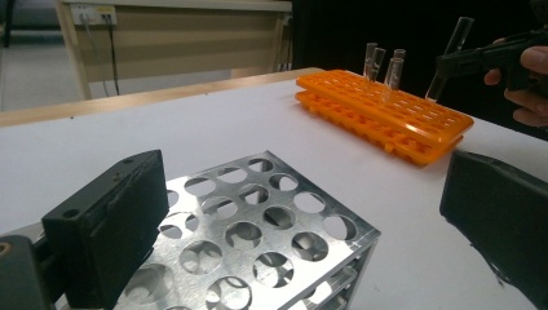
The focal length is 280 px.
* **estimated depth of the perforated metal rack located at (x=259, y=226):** 15 cm
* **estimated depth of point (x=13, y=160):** 28 cm
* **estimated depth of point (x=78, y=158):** 30 cm
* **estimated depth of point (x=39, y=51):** 274 cm
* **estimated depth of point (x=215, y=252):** 13 cm
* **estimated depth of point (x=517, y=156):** 41 cm
